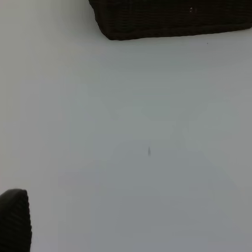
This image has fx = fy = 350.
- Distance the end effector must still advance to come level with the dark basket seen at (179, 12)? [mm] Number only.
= 410
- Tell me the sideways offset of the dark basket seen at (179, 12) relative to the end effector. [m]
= right by 0.060
